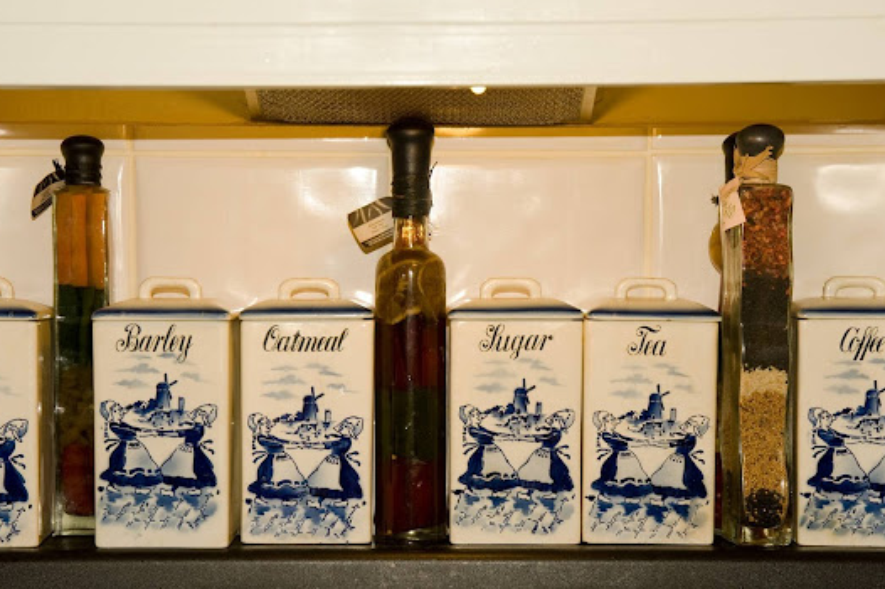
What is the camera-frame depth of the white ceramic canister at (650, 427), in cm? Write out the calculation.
Edges: (649, 277), (645, 544)
Real span parallel to the image plane ≈ 22.0 cm
Apparent span = √((649 − 645)² + (544 − 277)²) = 267 px
Focal length ≈ 840 px
Distance = focal length × real span ÷ apparent span = 840 × 22.0 ÷ 267 = 69.2 cm
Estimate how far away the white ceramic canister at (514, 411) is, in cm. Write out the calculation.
Edges: (516, 279), (514, 544)
Real span parallel to the image plane ≈ 21.8 cm
Apparent span = √((516 − 514)² + (544 − 279)²) = 265 px
Distance = focal length × real span ÷ apparent span = 840 × 21.8 ÷ 265 = 69.1 cm
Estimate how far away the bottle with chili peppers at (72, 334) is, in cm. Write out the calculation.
Edges: (82, 135), (80, 534)
Real span parallel to the image plane ≈ 34.9 cm
Apparent span = √((82 − 80)² + (534 − 135)²) = 399 px
Distance = focal length × real span ÷ apparent span = 840 × 34.9 ÷ 399 = 73.5 cm
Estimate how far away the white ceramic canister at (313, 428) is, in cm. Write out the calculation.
Edges: (307, 279), (305, 544)
Real span parallel to the image plane ≈ 21.8 cm
Apparent span = √((307 − 305)² + (544 − 279)²) = 265 px
Distance = focal length × real span ÷ apparent span = 840 × 21.8 ÷ 265 = 69.1 cm
